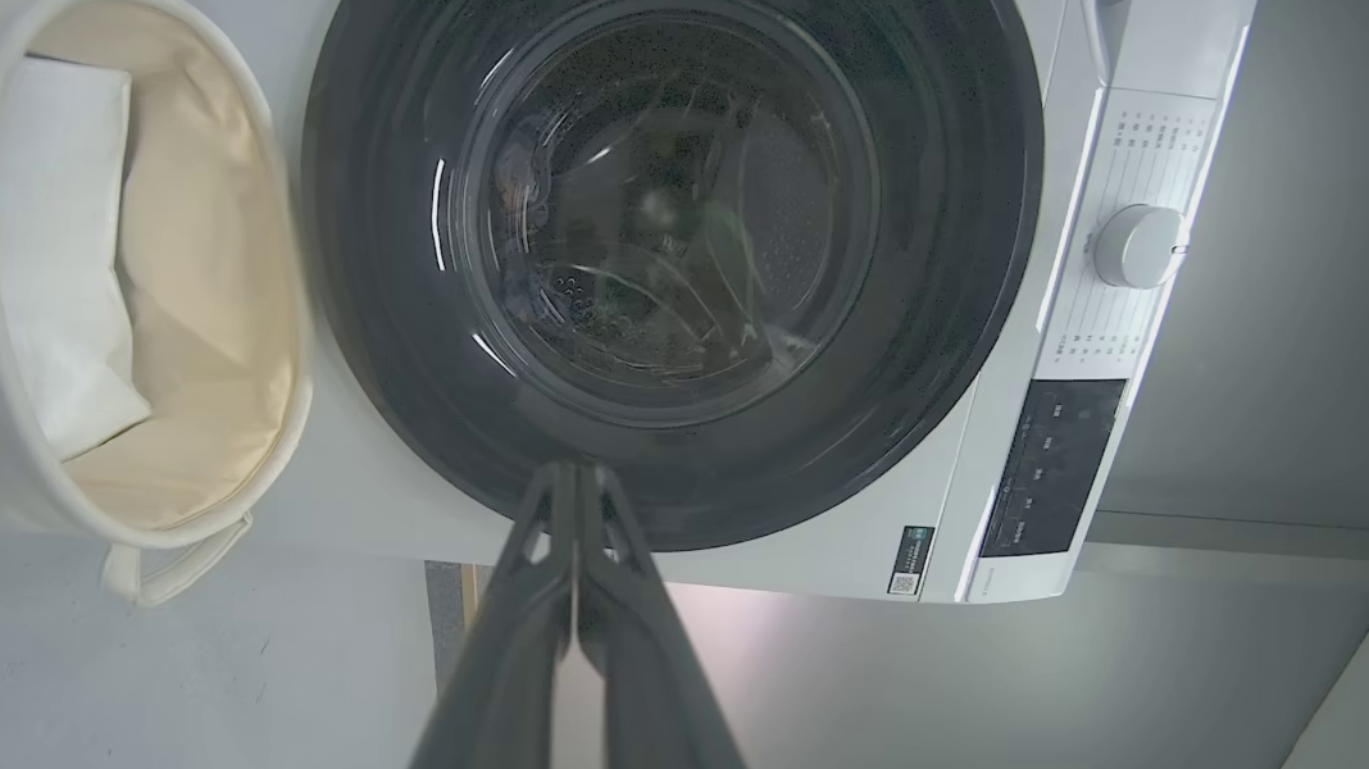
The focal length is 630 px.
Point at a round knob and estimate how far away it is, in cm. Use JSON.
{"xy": [1136, 246], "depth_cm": 41.5}
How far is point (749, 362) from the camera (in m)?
0.479
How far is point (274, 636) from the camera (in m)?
0.870
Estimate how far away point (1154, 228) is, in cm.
40.7
